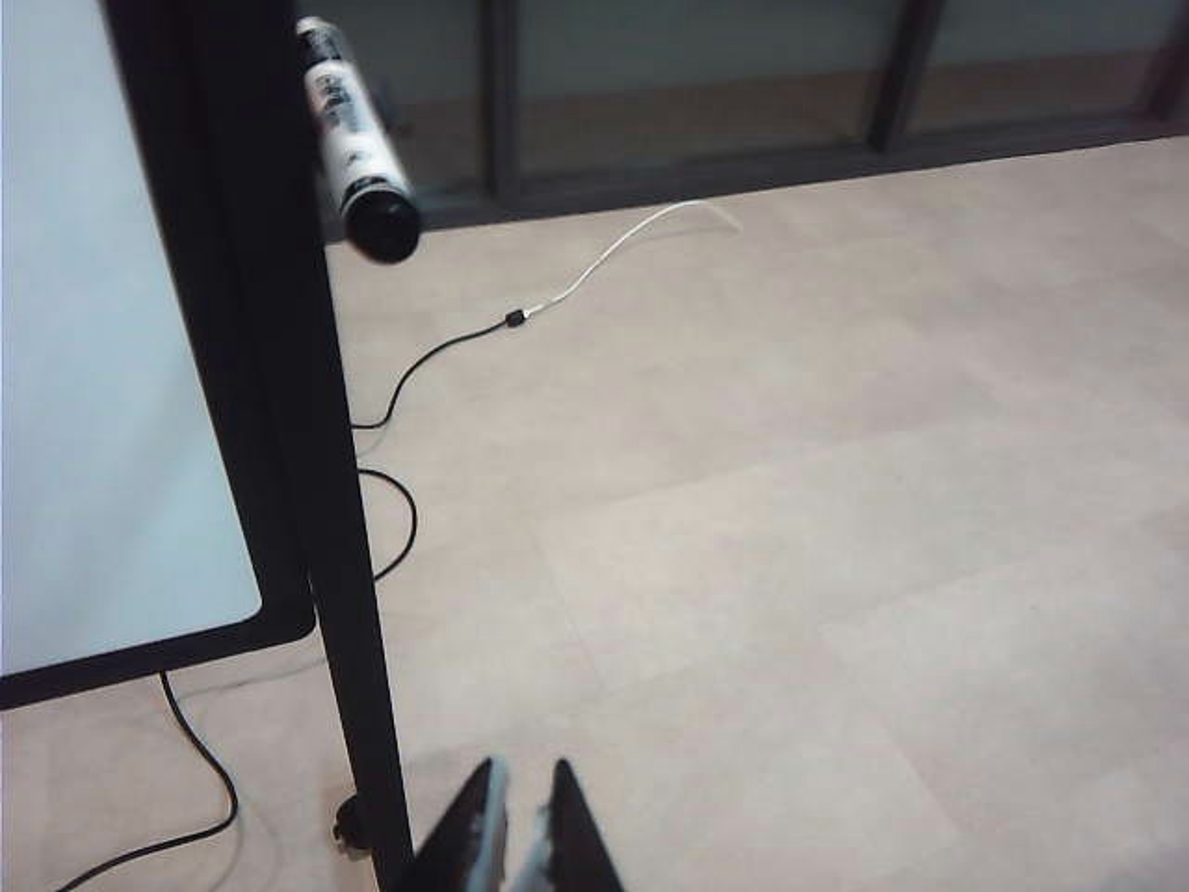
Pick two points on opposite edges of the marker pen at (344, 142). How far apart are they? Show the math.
Real size: about 1.5 cm
Edge pixels: (321, 150), (385, 128)
Size in the image = sqrt((385 - 321)^2 + (150 - 128)^2) = 68 px
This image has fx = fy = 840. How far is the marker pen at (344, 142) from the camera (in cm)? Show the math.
Distance = focal length * real size / size in the image = 840 * 1.5 / 68 = 18.5 cm
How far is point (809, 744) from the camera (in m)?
1.042
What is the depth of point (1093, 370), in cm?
174.1
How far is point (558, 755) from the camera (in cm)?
100.6
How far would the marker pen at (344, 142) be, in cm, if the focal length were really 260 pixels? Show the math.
Distance = focal length * real size / size in the image = 260 * 1.5 / 68 = 5.7 cm
